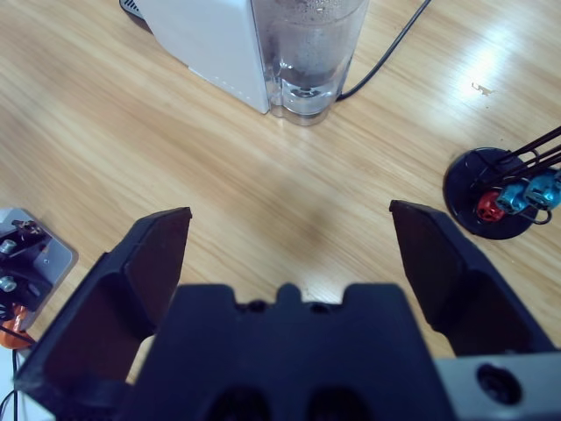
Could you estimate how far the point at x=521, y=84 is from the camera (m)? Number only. 0.331
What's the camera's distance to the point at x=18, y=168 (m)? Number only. 0.331
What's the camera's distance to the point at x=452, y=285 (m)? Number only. 0.075
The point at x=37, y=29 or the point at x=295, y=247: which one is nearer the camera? point at x=295, y=247
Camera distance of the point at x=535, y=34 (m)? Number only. 0.343
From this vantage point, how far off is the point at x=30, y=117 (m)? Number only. 0.342
